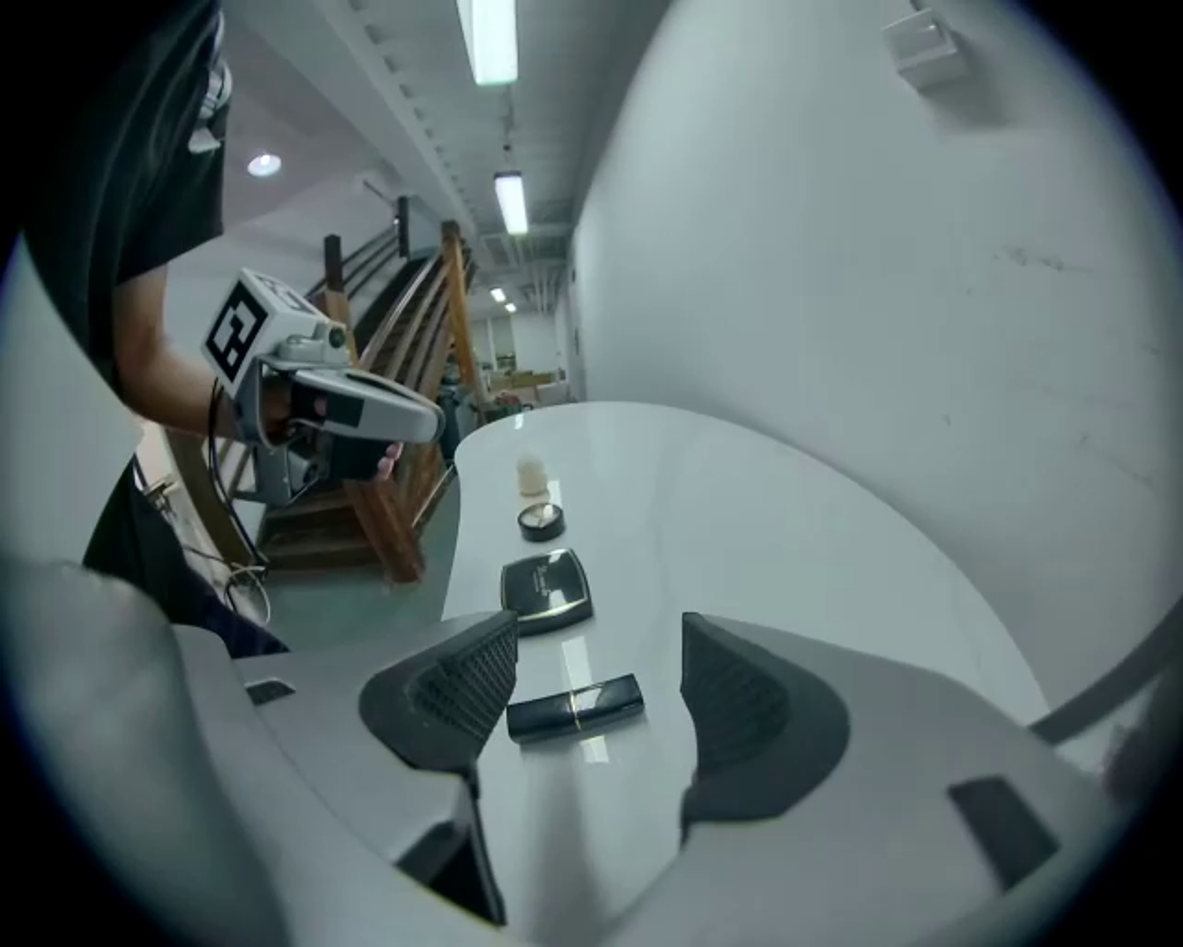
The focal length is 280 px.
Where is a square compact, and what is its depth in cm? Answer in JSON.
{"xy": [549, 587], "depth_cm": 20.4}
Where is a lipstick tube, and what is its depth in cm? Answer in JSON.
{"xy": [577, 705], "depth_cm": 12.8}
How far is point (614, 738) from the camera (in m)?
0.12
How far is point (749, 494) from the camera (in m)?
0.33
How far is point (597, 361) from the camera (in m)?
2.28
